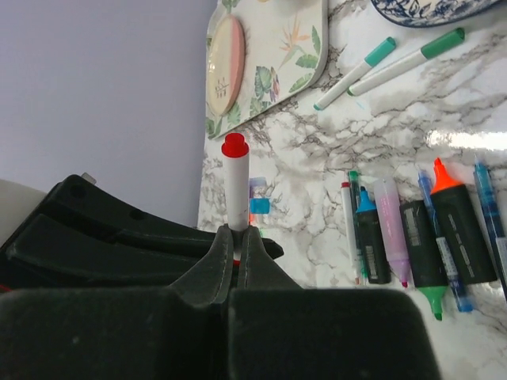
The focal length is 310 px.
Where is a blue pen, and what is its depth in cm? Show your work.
Position in the image: (463, 304)
Edge pixels: (420, 171), (466, 311)
Apparent span = √((466 − 420)² + (311 − 171)²) = 147 px
Actual span ≈ 11.6 cm
Distance = focal length × actual span / apparent span = 310 × 11.6 / 147 = 24.5 cm
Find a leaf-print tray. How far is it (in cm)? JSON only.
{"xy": [286, 31], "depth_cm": 47.0}
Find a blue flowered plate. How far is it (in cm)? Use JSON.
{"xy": [413, 13], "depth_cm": 26.5}
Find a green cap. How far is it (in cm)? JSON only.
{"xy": [455, 37], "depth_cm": 24.4}
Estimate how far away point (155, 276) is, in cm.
15.0
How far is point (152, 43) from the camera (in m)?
0.758
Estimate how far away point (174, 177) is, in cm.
85.8
